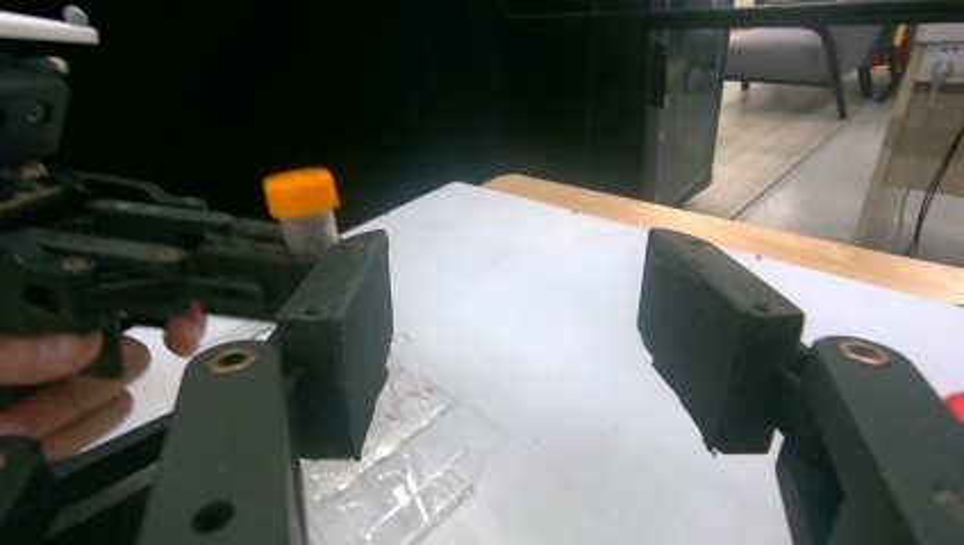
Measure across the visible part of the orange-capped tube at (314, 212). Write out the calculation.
Real size ≈ 1.8 cm
Opposite edges: (277, 220), (335, 208)
Apparent size = √((335 - 277)² + (220 - 208)²) = 59 px
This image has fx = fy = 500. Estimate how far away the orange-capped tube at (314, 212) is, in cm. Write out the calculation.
Distance = focal length · real size / apparent size = 500 · 1.8 / 59 = 15.3 cm
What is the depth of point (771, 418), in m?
0.08
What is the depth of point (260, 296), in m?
0.15
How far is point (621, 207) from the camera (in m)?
0.61
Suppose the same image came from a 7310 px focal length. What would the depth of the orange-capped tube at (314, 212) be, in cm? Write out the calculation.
Distance = focal length · real size / apparent size = 7310 · 1.8 / 59 = 223.0 cm
